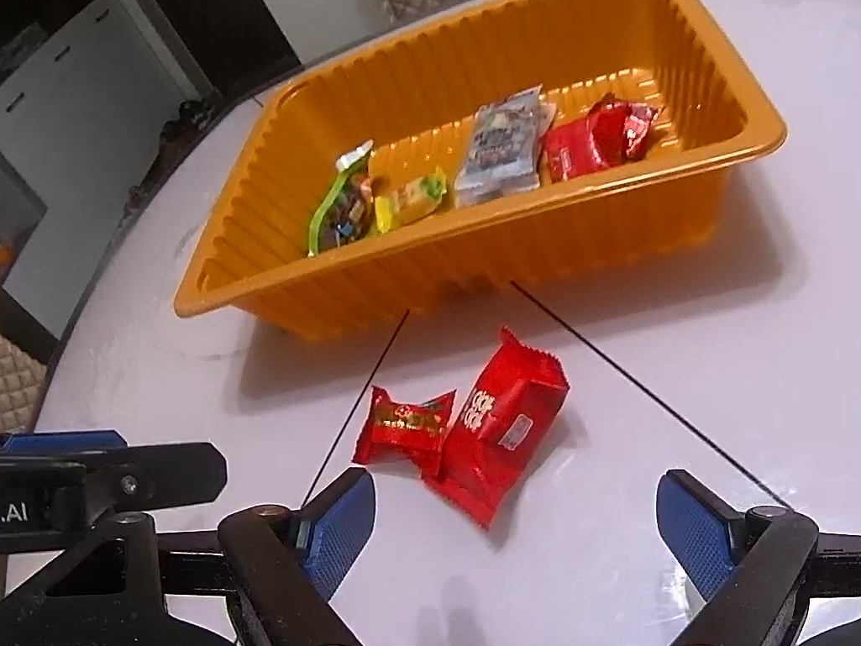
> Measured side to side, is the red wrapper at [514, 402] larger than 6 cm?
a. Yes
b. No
b.
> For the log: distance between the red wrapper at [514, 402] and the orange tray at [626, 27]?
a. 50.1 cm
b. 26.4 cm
b.
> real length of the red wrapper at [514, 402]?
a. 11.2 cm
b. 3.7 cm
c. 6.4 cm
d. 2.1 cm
c.
